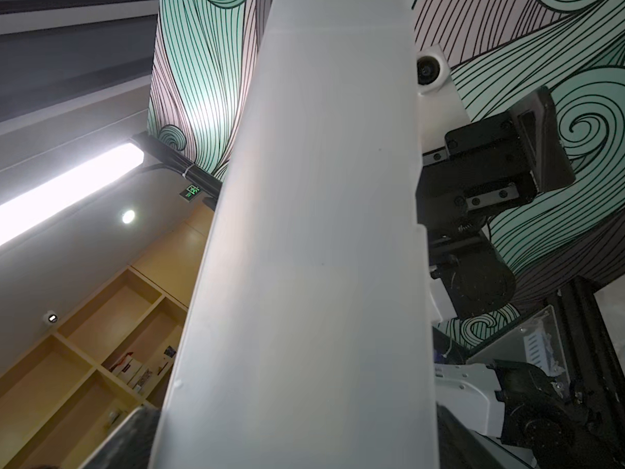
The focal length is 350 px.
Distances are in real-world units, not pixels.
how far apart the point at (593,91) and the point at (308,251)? 59.3 centimeters
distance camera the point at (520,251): 66.6 centimeters
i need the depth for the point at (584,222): 60.2 centimeters
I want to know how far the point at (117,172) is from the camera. 77.4 centimeters
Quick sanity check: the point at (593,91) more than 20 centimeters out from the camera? yep
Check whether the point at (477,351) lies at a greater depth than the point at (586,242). yep
